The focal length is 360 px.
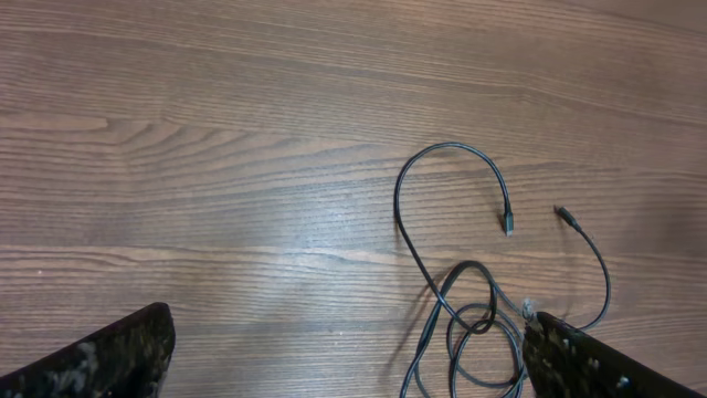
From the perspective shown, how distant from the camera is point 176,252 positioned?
33.9cm

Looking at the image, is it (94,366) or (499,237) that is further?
(499,237)

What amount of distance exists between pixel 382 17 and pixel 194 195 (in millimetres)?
314

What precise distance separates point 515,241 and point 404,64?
0.257 meters

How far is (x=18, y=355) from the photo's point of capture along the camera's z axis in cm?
29.5

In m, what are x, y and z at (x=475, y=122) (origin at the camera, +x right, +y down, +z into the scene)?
(0.154, -0.098, 0.456)

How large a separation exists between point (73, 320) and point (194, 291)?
3.92 inches

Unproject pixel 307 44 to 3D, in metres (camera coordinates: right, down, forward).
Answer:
(-0.055, -0.181, 0.419)

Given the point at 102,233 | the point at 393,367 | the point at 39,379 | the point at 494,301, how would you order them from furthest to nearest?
the point at 494,301 → the point at 393,367 → the point at 102,233 → the point at 39,379

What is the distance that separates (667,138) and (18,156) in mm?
812

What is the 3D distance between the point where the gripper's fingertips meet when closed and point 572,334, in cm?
5.2

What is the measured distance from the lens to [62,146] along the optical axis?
0.333 m

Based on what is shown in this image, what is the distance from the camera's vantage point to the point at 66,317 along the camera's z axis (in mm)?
308

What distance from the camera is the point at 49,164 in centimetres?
32.7

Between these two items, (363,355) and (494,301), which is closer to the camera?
(363,355)

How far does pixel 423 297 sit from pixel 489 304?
8.3 cm

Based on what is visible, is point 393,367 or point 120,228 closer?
point 120,228

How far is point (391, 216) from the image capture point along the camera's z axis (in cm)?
40.2

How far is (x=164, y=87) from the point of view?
0.368m

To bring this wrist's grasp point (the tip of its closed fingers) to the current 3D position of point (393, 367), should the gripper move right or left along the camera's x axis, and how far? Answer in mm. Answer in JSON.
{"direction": "right", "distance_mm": 41}

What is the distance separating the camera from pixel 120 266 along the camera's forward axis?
1.067 ft

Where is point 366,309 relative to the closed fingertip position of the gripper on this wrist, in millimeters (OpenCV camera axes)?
(13, 80, 278)

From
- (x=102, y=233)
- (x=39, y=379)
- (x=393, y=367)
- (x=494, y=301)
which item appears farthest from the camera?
(x=494, y=301)

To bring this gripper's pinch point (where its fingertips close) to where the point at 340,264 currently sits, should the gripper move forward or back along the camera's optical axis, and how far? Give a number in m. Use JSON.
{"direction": "forward", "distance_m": 0.281}

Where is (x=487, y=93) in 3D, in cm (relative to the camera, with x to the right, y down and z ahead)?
(17.5, -13.9, 47.1)

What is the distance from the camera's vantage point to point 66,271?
12.37 inches

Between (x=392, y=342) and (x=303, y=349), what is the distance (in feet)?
0.305
